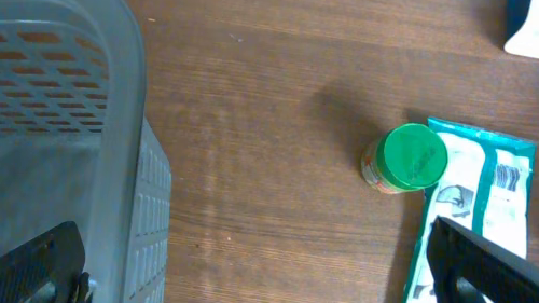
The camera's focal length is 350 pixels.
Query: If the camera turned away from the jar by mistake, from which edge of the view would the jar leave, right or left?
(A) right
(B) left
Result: A
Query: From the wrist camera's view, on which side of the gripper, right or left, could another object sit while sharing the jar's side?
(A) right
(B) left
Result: A
